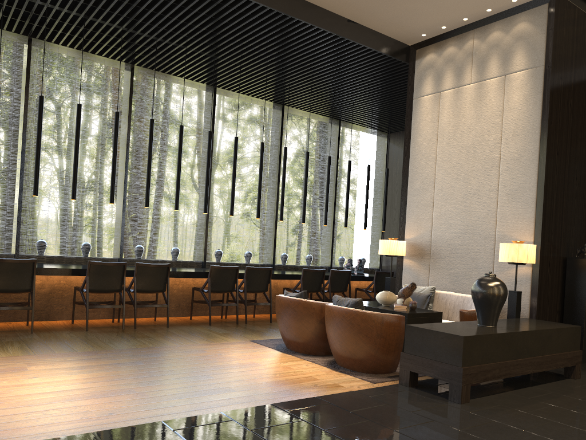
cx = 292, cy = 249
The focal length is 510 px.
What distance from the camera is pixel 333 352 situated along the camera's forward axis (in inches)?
192

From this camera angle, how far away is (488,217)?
627 cm

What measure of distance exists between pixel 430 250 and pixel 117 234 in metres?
4.99

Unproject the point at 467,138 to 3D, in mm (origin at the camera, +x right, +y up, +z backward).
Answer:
(2260, 1447, -6571)

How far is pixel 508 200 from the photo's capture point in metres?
6.07

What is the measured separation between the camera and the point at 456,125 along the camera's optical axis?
6710mm

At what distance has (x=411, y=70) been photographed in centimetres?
738

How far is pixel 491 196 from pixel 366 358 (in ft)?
9.60

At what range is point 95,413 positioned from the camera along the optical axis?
125 inches

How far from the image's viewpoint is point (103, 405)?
3.35 metres

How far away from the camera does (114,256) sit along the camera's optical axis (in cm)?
821

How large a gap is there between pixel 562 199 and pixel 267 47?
4.35 meters

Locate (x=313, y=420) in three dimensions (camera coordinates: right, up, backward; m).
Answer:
(0.14, -1.10, -3.28)

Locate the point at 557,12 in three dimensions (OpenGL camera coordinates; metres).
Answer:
(2.99, 2.68, -5.73)

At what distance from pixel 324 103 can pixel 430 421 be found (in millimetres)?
7523

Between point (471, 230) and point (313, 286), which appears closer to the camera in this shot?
point (471, 230)

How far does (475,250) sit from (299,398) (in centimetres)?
363

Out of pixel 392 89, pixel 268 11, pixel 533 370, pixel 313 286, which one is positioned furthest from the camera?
pixel 392 89

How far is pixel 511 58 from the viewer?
241 inches

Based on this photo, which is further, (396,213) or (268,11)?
(396,213)

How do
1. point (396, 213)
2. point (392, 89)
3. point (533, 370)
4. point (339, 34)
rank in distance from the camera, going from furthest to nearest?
point (396, 213) > point (392, 89) > point (339, 34) > point (533, 370)

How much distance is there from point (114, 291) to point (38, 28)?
4151 mm

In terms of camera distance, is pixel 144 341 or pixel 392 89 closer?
pixel 144 341
